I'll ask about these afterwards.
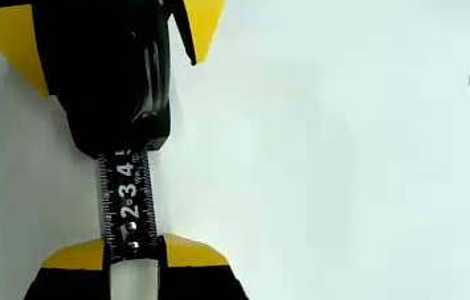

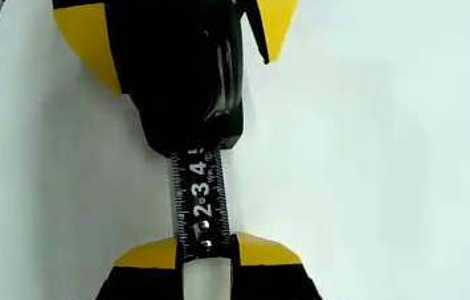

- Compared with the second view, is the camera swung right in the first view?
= yes
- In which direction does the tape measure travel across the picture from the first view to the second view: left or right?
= right
